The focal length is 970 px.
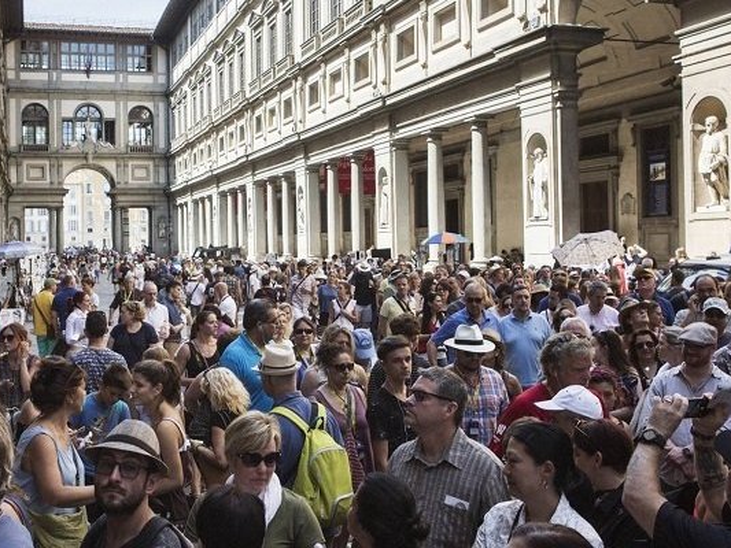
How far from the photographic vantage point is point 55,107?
7818 cm

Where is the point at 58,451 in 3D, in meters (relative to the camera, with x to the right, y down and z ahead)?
(-1.58, 0.92, 4.97)

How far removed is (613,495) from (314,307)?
16.4 metres

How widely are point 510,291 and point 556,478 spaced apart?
23.8 ft

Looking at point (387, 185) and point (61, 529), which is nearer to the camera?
point (61, 529)

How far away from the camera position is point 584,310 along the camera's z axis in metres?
10.8

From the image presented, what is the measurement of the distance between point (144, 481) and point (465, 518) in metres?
1.45

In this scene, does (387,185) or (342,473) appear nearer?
(342,473)

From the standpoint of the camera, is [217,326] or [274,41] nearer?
[217,326]

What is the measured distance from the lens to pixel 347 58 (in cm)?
3768

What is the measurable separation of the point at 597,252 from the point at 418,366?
8.32 meters

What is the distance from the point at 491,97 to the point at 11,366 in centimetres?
1980

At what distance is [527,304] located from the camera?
933cm

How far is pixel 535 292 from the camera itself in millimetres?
13785

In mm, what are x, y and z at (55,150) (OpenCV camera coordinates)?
(-25104, -10054, 77994)

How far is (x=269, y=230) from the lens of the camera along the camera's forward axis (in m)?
50.9

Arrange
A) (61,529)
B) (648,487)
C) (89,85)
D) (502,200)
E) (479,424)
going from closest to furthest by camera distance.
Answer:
(648,487) < (61,529) < (479,424) < (502,200) < (89,85)

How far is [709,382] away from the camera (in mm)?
6040

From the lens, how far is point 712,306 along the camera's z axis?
904 cm

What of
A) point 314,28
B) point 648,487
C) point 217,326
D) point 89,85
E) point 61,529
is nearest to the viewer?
point 648,487

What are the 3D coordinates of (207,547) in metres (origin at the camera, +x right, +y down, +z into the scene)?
(-0.57, 0.99, 3.47)

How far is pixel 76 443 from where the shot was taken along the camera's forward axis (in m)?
5.93

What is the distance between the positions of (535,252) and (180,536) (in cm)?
2143
